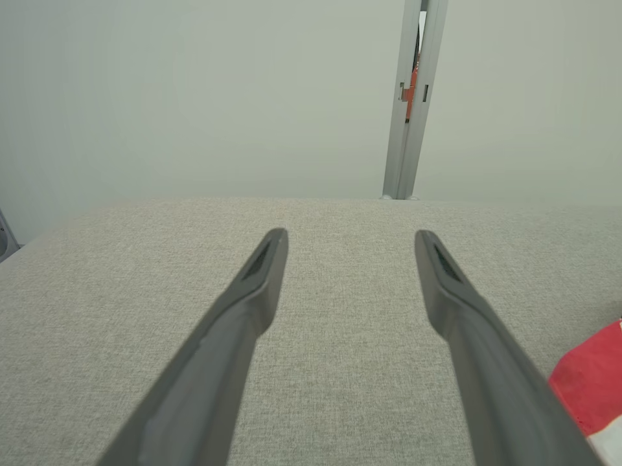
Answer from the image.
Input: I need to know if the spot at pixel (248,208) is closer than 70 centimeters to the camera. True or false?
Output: True
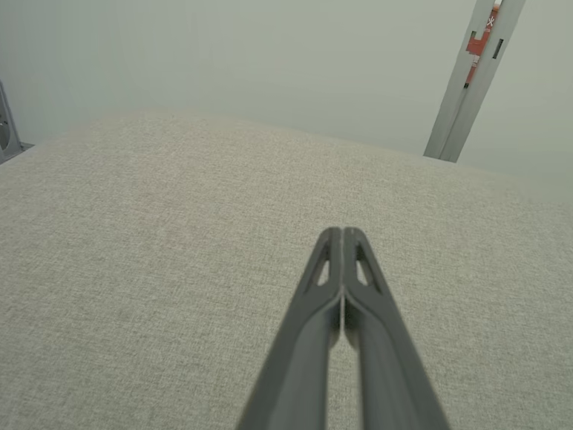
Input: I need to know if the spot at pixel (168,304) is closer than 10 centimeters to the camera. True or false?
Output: False
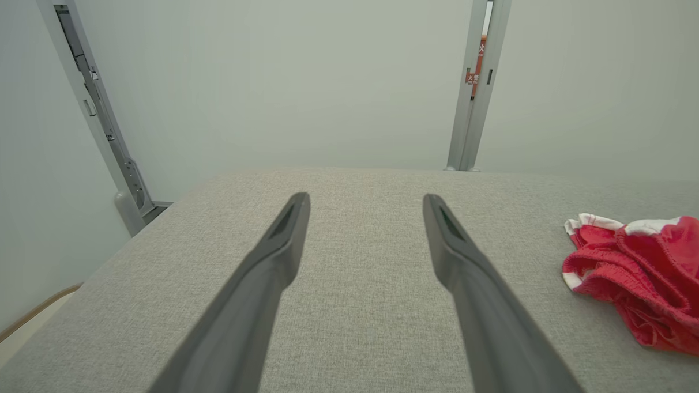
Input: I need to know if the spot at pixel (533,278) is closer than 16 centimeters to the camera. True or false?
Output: False
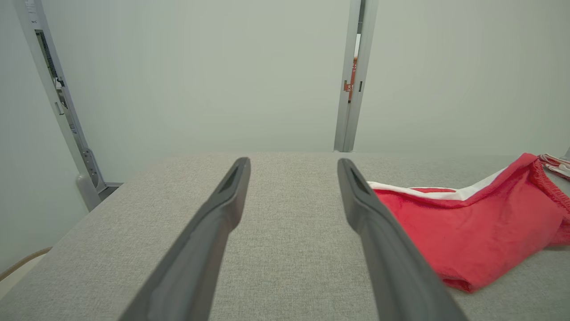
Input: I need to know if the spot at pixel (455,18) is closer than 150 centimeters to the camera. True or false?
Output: True
